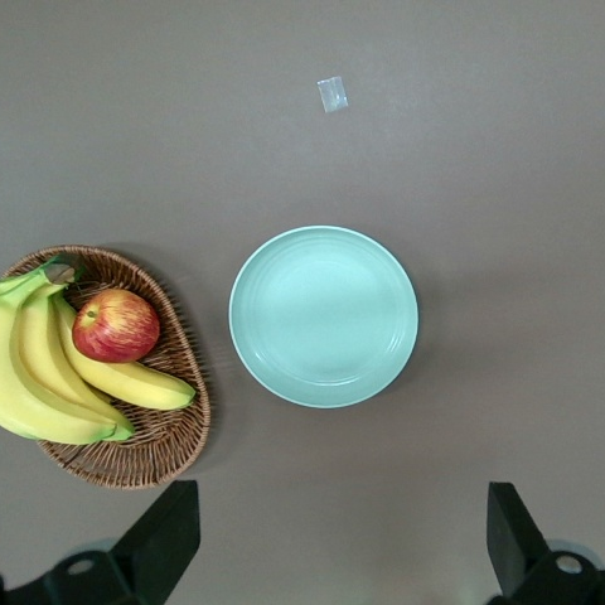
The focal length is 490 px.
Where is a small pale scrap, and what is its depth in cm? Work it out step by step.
Location: (334, 95)
Opposite edges: (329, 79), (337, 110)
Apparent size = sqrt((337 - 329)^2 + (110 - 79)^2) = 32 px
True size ≈ 2.9 cm
Depth = focal length * true size / apparent size = 490 * 2.9 / 32 = 44.4 cm
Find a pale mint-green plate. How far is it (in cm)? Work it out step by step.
Location: (323, 305)
Opposite edges: (230, 316), (417, 316)
Apparent size = 417 - 230 = 187 px
True size ≈ 19.6 cm
Depth = focal length * true size / apparent size = 490 * 19.6 / 187 = 51.4 cm
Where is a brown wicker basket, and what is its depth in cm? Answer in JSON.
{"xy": [168, 440], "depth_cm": 55.3}
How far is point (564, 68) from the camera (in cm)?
47.1
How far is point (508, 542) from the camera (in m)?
0.12
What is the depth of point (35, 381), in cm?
45.6
